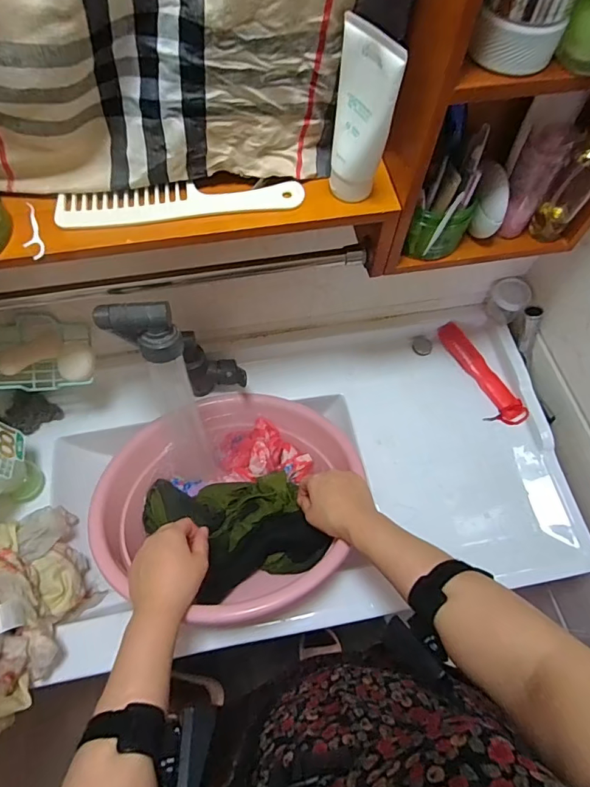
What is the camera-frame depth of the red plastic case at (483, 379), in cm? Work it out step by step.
Edges: (437, 329), (518, 425)
Real span parallel to the image plane ≈ 22.1 cm
Span in pixels = √((518 - 437)² + (425 - 329)²) = 126 px
Focal length ≈ 450 px
Depth = focal length · real span / span in pixels = 450 · 22.1 / 126 = 78.9 cm
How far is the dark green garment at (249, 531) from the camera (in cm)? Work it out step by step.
Edges: (145, 533), (326, 534)
Real span parallel to the image plane ≈ 26.6 cm
Span in pixels = √((326 - 145)² + (534 - 533)²) = 181 px
Depth = focal length · real span / span in pixels = 450 · 26.6 / 181 = 66.1 cm
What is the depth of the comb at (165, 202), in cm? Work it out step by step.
Edges: (54, 213), (304, 190)
Real span parallel to the image plane ≈ 24.6 cm
Span in pixels = √((304 - 54)² + (213 - 190)²) = 251 px
Depth = focal length · real span / span in pixels = 450 · 24.6 / 251 = 44.1 cm
